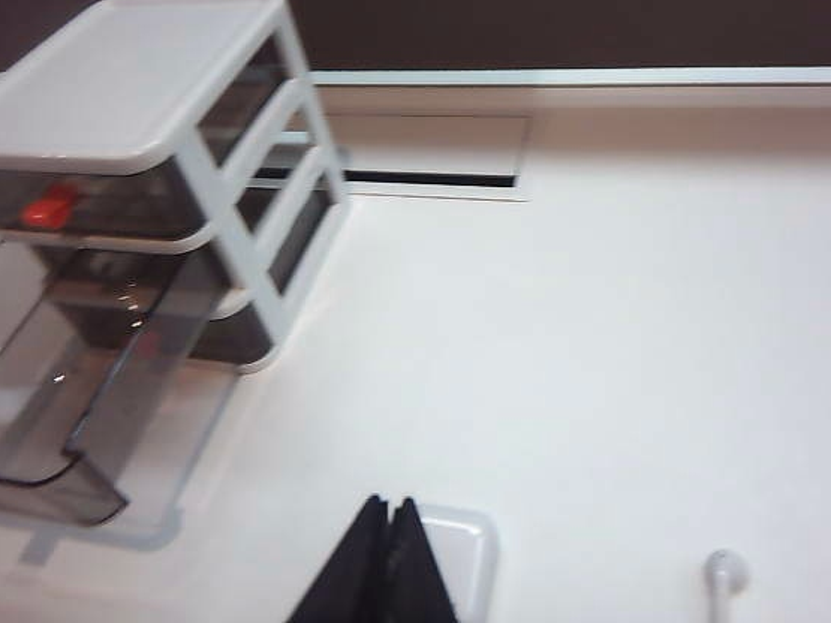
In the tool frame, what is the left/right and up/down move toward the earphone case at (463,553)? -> 9 mm to the right / 192 mm down
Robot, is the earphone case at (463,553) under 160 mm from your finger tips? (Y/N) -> N
